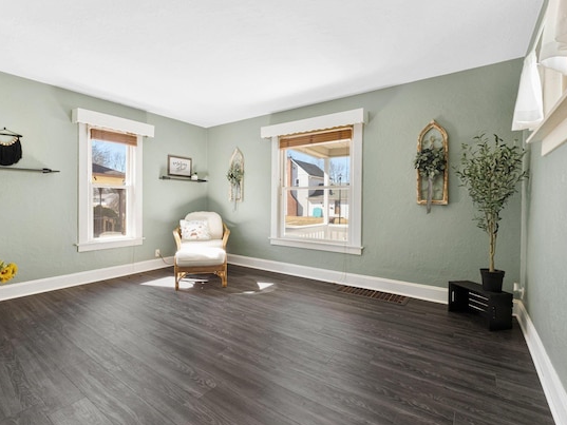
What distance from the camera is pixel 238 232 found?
496cm

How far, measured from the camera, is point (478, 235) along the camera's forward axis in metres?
3.13

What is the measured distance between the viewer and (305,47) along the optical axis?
2651mm

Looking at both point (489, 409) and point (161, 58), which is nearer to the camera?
point (489, 409)

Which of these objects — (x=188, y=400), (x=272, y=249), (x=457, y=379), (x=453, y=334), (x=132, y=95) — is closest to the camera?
(x=188, y=400)

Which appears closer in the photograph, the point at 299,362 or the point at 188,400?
the point at 188,400

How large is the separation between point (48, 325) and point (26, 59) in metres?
2.55

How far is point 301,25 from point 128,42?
1516 mm

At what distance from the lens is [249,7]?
82.9 inches

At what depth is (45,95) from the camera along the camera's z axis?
3.27 meters

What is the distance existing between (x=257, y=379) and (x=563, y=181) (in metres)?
2.06

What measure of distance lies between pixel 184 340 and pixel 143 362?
0.37 m

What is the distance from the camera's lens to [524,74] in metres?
2.18

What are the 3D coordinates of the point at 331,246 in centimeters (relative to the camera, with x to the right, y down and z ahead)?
(63, 45, 402)

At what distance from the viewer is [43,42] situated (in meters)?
2.44

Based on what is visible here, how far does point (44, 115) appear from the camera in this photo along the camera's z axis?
3.27 meters

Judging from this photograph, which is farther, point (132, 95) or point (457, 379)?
point (132, 95)

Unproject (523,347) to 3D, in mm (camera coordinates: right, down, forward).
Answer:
(1771, 1003, 2320)

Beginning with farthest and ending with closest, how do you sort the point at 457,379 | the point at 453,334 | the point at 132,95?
the point at 132,95, the point at 453,334, the point at 457,379

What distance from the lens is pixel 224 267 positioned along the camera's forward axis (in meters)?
3.70

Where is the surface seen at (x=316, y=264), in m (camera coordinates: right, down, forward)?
(0.45, 0.72, 4.17)

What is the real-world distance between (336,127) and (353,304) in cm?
221

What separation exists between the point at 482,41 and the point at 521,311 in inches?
94.4
